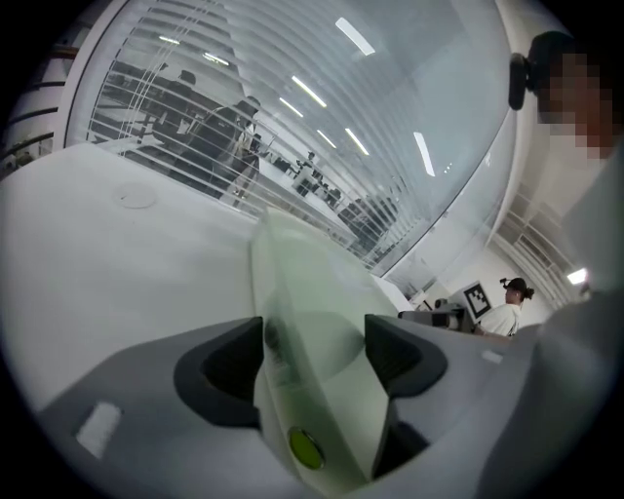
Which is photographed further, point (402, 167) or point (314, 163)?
point (402, 167)

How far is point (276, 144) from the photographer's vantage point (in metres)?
0.226

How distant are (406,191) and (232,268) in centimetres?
49.1

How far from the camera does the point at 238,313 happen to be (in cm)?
13.4

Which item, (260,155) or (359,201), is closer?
(260,155)

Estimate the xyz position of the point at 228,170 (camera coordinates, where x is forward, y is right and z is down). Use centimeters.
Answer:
(22.1, -14.9, -13.5)

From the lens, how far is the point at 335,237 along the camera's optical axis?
16.45 inches

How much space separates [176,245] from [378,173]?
41.9 cm

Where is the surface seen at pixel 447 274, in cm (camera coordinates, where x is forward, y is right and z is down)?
(138.6, 160.7, 33.5)

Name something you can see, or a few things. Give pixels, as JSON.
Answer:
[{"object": "green snap button", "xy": [304, 447]}, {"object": "seated person", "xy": [506, 306]}, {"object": "folder", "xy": [302, 291]}]

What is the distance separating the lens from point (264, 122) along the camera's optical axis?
19.6 cm

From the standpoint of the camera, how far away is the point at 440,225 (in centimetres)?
57.6

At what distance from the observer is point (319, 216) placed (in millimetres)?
355

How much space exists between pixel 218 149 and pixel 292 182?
150 millimetres

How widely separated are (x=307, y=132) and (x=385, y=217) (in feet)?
1.112

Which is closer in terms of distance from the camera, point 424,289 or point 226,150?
point 226,150

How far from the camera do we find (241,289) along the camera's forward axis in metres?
0.156

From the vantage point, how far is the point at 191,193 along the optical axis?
0.199 metres
